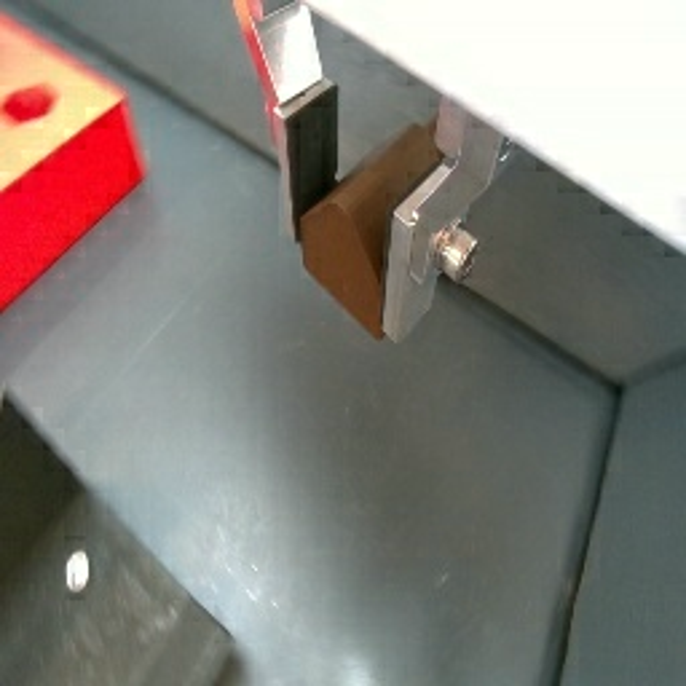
How far off is pixel (202, 312) from whoever took this picture? Report lengths in m.
0.265 meters.

whats closer to the camera pixel (271, 44) or pixel (223, 513)
Pixel (271, 44).

How do pixel (328, 392) and pixel (196, 79) compare, which is closer to the camera?
Pixel (328, 392).

How much extra depth does pixel (577, 336) have over pixel (282, 617)? Report lengths in m.
0.060 meters.

distance from pixel (271, 44) to pixel (196, 79)? Report lengths in m.
0.270 meters.

